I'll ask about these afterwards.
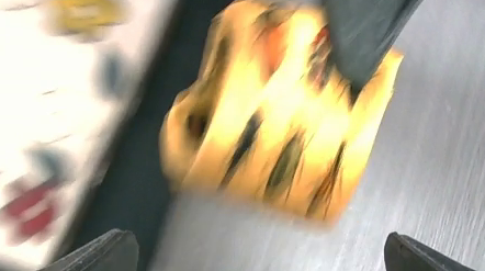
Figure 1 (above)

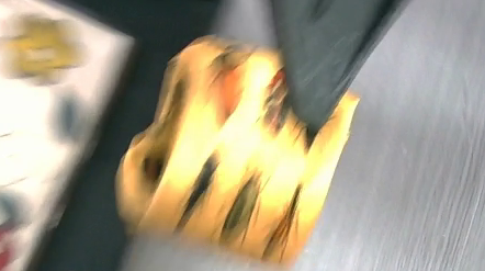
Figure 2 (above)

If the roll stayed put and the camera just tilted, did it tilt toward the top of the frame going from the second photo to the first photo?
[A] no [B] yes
A
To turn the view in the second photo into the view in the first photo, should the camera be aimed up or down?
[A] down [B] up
A
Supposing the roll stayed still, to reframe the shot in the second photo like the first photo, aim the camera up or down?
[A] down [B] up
A
